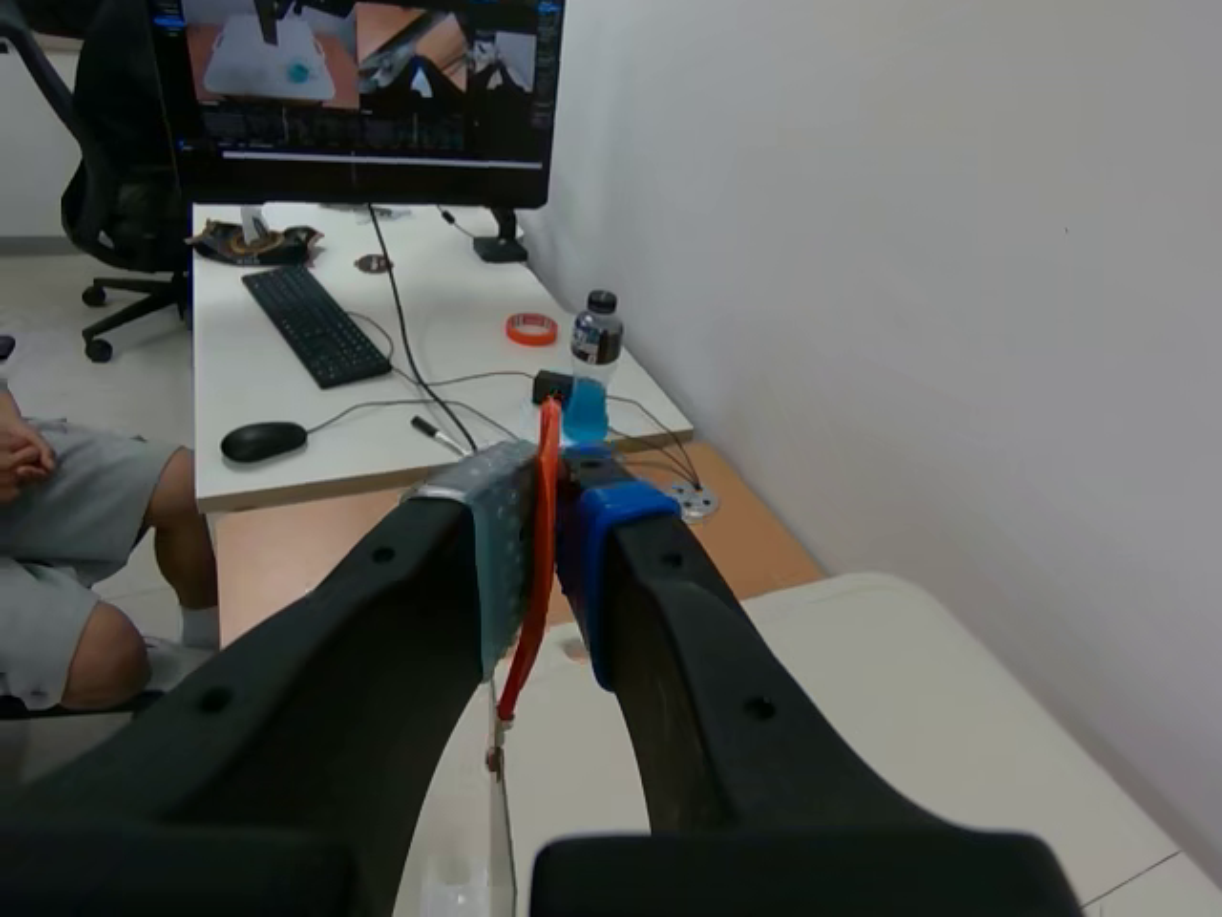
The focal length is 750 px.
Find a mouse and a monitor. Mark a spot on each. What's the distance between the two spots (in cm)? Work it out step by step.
Mouse: pixel (252, 444), depth ≈ 94.5 cm
Monitor: pixel (298, 100), depth ≈ 114.5 cm
Difference in the image plane ≈ 53.6 cm
Depth difference = 114.5 − 94.5 = 20.0 cm
Straight-line distance = √(difference in the image plane² + depth difference²) = √(53.6² + 20.0²) = 57.2 cm
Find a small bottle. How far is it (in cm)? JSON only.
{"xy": [596, 329], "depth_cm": 98.5}
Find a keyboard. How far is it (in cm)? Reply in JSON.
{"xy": [333, 348], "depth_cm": 116.8}
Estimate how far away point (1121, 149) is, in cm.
56.3
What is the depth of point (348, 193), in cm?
125.0
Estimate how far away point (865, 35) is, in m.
0.76
